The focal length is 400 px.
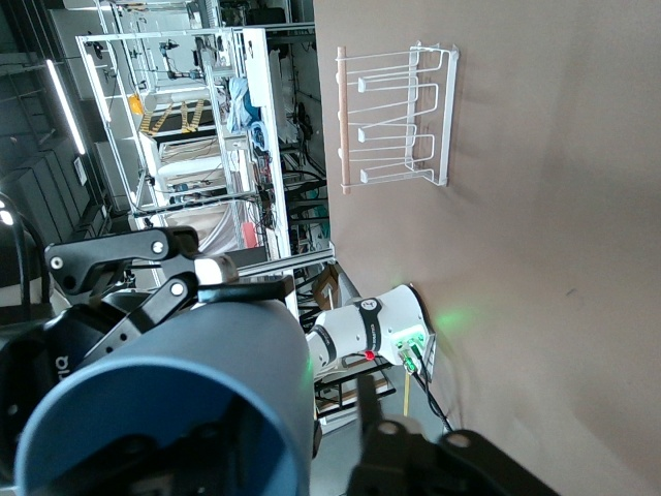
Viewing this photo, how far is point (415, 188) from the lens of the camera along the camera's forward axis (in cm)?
88.1

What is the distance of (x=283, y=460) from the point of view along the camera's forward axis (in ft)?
0.42

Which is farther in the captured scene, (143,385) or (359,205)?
(359,205)

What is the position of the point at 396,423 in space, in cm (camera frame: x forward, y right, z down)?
(11.7, 1.8, 5.1)

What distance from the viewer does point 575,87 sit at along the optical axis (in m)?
0.46

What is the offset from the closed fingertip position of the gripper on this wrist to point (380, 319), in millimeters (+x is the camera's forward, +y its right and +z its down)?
(768, 121, 104)

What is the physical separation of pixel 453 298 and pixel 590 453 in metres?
0.34

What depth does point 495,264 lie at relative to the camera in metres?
0.67

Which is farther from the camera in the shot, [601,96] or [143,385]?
[601,96]

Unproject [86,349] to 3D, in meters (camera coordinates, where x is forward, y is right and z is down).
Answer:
(0.216, -0.135, 0.055)

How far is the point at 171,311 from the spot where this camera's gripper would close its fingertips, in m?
0.09

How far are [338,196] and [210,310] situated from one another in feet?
4.28

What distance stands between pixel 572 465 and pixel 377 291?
72.8 centimetres

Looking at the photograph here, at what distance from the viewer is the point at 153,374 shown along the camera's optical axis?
15.6cm

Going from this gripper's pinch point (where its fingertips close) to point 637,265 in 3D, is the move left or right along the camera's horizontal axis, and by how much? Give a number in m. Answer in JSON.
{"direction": "right", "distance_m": 0.342}

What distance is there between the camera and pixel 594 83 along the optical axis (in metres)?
0.44

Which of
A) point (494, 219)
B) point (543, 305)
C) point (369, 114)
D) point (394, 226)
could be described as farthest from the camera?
point (394, 226)

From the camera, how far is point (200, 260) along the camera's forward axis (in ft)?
0.70

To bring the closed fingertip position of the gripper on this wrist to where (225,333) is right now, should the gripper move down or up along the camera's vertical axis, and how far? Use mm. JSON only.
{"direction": "up", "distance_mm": 32}

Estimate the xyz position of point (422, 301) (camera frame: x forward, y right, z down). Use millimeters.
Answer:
(957, 215, 123)

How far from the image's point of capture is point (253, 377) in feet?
0.38

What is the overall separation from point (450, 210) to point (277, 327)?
0.66 metres

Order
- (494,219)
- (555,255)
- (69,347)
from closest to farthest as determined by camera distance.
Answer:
(69,347)
(555,255)
(494,219)

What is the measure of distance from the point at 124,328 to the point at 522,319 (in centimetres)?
59.0

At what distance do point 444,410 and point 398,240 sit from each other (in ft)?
1.41

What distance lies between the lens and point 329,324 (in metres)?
0.92

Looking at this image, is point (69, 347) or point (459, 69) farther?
point (459, 69)
